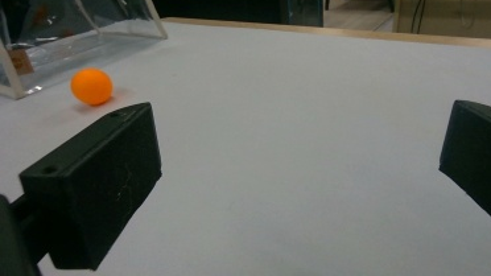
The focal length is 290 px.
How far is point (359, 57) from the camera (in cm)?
35.7
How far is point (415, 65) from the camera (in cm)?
31.8
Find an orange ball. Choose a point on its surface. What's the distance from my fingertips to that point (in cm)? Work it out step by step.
Where the fingertips would meet: at (302, 134), depth: about 11.2 cm
Orange ball: at (90, 83), depth: about 30.7 cm
Forward = object depth - fingertip depth = 30.7 - 11.2 = 19.5 cm
Right of the fingertips: about -21.2 cm
Down from the fingertips: about -4.3 cm
Distance = sqrt(forward^2 + right^2 + down^2) = sqrt(19.5^2 + (-21.2)^2 + (-4.3)^2) = 29.1 cm
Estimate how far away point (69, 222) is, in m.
0.054
